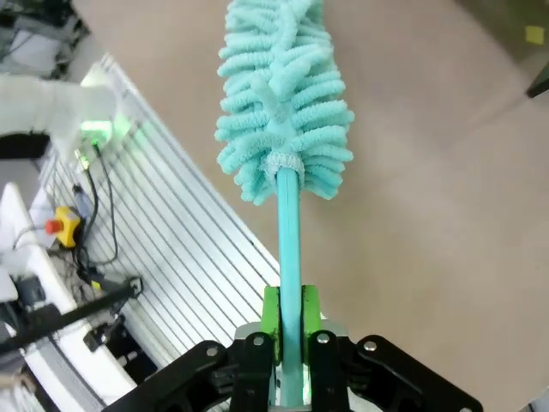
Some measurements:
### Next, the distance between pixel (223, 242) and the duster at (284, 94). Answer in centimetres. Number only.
48

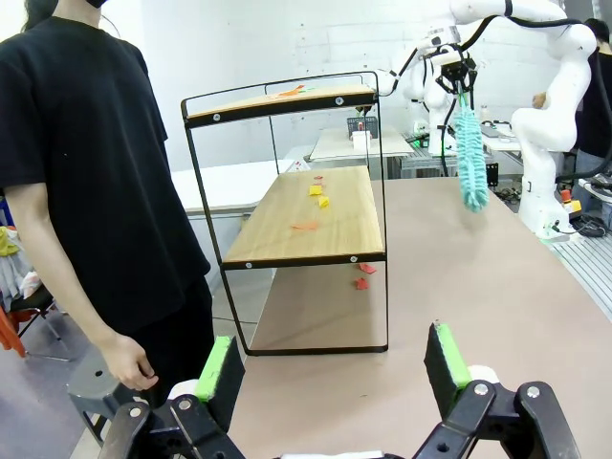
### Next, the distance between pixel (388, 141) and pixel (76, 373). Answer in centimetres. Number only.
216

